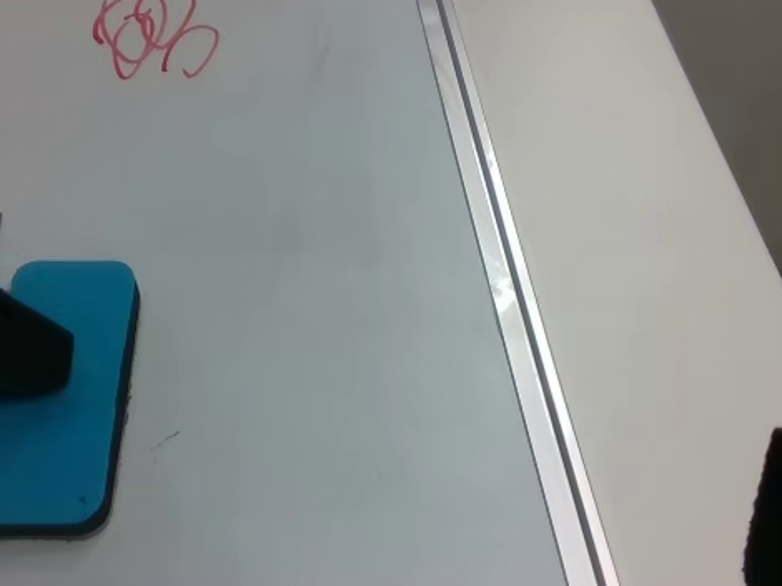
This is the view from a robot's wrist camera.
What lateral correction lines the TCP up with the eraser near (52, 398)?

4.2 in to the left.

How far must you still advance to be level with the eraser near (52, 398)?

10.2 in.

